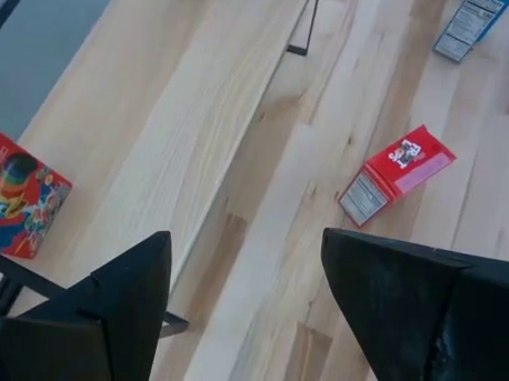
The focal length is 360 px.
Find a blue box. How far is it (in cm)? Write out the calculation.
Pixel: (455, 42)
Edges: (463, 2), (491, 25)
Span in the image = √((491 − 463)² + (25 − 2)²) = 36 px
Real span ≈ 4.3 cm
Depth = focal length × real span / span in the image = 360 × 4.3 / 36 = 43.0 cm
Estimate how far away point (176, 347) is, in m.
0.41
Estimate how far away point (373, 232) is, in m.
0.42
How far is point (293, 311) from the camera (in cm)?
40.6
